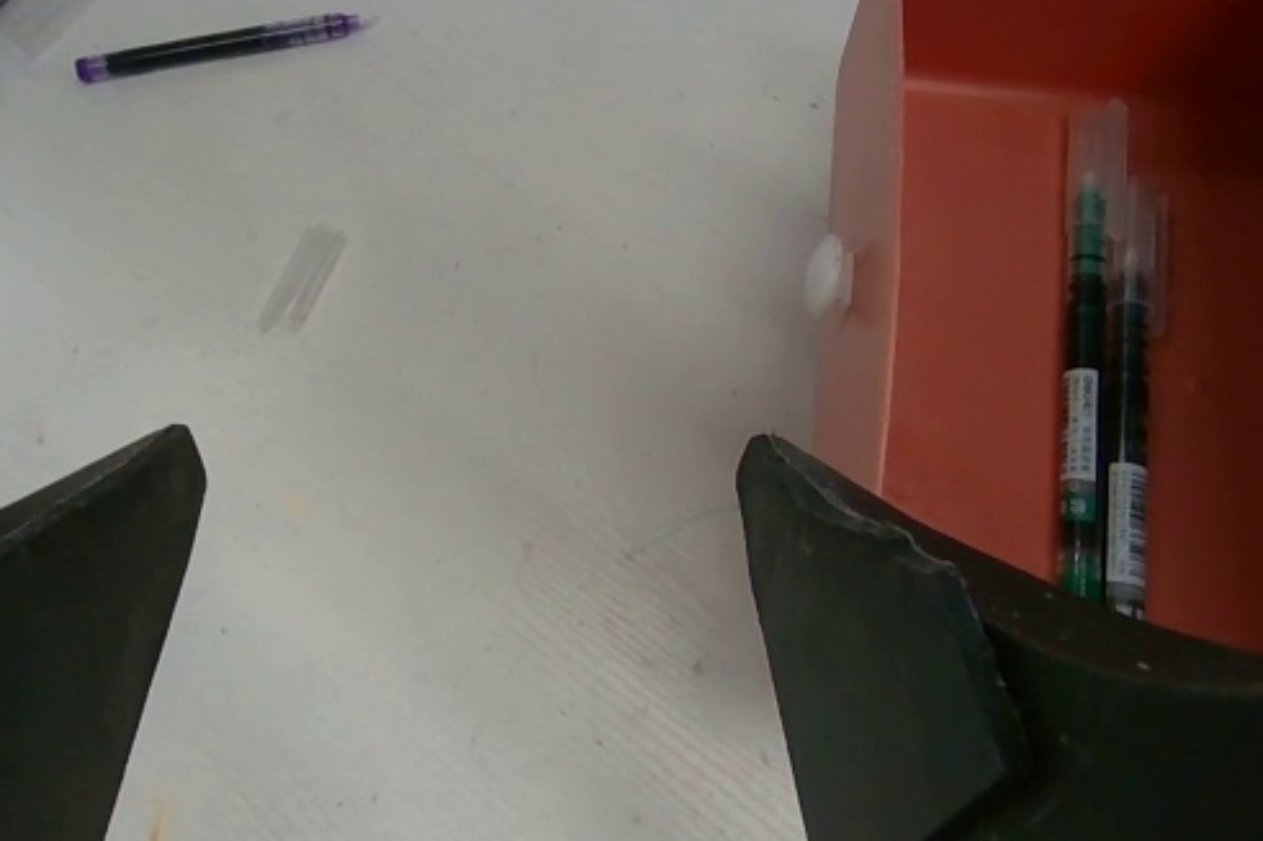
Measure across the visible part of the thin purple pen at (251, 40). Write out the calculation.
Actual span ≈ 11.8 cm
Edges: (78, 71), (367, 20)
Span in pixels = sqrt((367 - 78)^2 + (71 - 20)^2) = 293 px
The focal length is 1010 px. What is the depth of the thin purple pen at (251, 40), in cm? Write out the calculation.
Depth = focal length * actual span / span in pixels = 1010 * 11.8 / 293 = 40.7 cm
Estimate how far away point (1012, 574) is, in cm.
9.5
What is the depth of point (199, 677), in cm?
31.7
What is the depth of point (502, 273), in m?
0.368
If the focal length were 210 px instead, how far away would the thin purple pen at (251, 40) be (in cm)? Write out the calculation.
Depth = focal length * actual span / span in pixels = 210 * 11.8 / 293 = 8.5 cm
